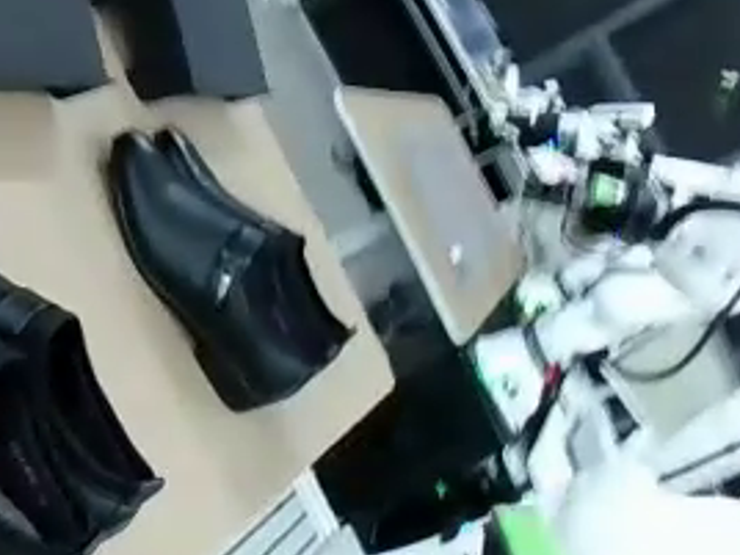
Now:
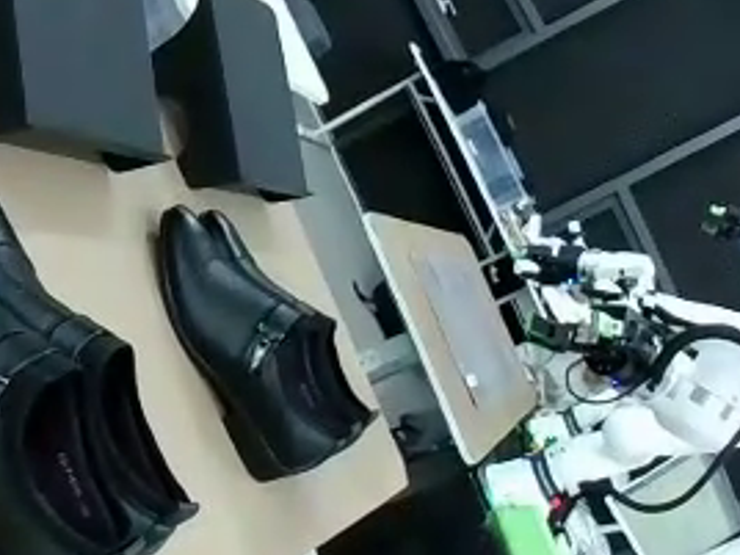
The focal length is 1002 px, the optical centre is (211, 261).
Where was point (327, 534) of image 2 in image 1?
[311, 457]
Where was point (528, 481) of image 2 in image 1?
[519, 354]
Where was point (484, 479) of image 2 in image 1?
[474, 356]
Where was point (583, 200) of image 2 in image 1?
[562, 50]
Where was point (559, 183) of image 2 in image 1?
[535, 33]
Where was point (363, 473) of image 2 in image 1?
[345, 385]
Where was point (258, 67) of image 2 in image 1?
out of view
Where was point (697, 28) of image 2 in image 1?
out of view
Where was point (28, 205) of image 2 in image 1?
out of view
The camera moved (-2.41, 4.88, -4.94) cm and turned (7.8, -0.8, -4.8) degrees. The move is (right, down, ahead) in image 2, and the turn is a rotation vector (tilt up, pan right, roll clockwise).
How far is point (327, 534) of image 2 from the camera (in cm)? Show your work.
Same point in image 1: (311, 457)
Lens distortion: too large to triangulate
Estimated depth ~ 97.1 cm
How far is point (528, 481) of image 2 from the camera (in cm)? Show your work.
Same point in image 1: (519, 354)
Lens distortion: too large to triangulate
Estimated depth ~ 216.7 cm
